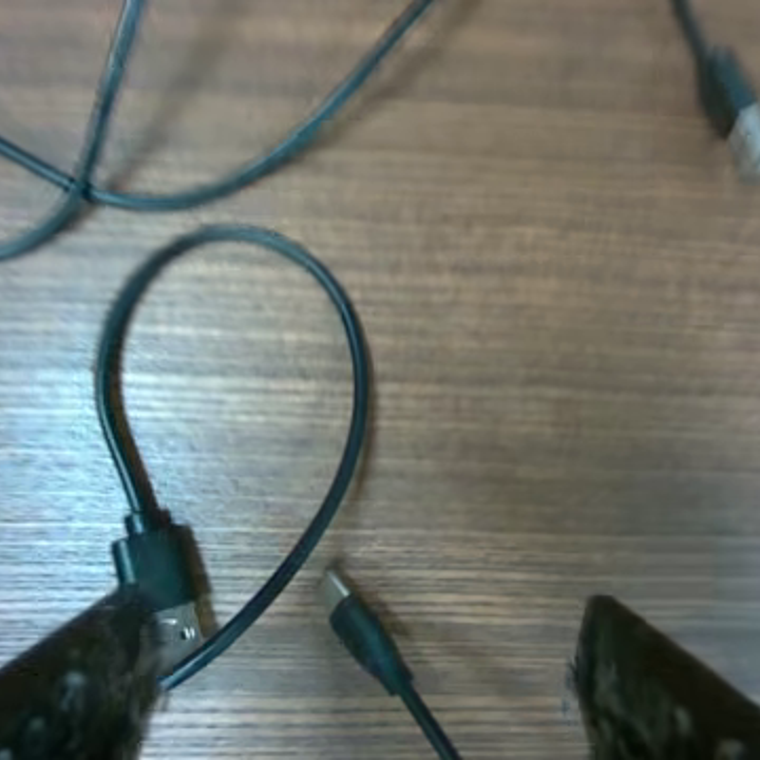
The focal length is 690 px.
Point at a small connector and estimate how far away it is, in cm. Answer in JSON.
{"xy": [153, 558], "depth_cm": 14.8}
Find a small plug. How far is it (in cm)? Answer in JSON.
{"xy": [729, 102], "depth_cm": 17.1}
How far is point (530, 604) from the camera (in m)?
0.158
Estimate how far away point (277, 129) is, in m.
0.172
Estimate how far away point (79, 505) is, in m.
0.156
